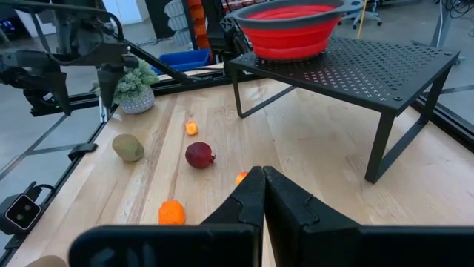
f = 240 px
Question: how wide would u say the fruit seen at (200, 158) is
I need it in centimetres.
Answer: ~4.8 cm

